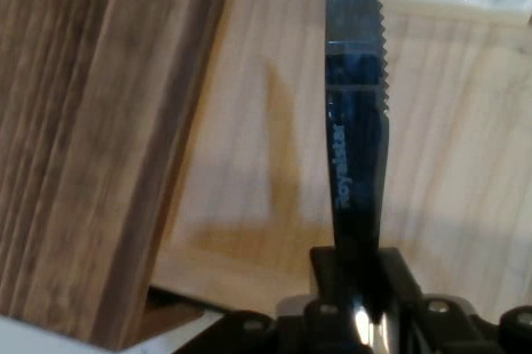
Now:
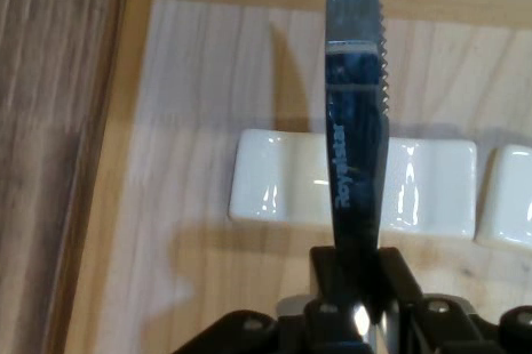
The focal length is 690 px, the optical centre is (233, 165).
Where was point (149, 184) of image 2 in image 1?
out of view
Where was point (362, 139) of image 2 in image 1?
moved
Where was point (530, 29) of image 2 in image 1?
out of view
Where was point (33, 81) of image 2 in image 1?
out of view
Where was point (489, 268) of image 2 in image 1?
out of view
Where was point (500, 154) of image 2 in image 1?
out of view
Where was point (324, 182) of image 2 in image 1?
out of view
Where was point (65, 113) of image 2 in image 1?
out of view
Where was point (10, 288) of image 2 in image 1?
out of view
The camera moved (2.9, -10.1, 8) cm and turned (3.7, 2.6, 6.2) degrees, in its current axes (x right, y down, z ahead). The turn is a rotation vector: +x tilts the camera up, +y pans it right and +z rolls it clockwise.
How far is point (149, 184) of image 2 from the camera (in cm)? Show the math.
Same point in image 1: out of view, so can't triangulate
Depth ≈ 34.0 cm
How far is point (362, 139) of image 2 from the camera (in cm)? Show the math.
Same point in image 1: it moved, so can't triangulate
Depth ≈ 17.2 cm
